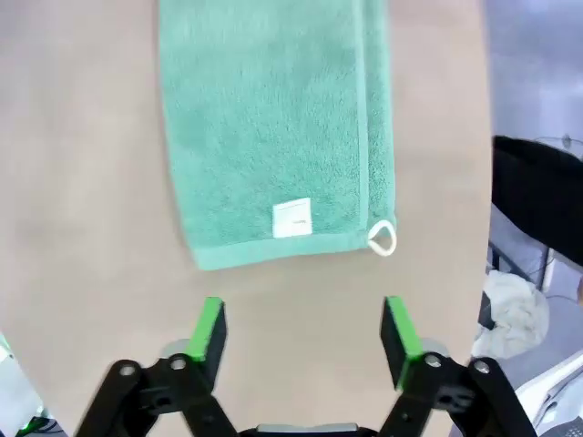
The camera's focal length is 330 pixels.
What depth would a depth sensor at the camera report for the towel at pixel (273, 128) (millimetres)? Leave out the unit. 253
I want to know how far the spot at pixel (357, 29) is from the camera. (in millimetres) Leave out the unit. 233
Guess how far the spot at pixel (224, 235) is from the lens. (in millimetres) Leave out the unit. 275
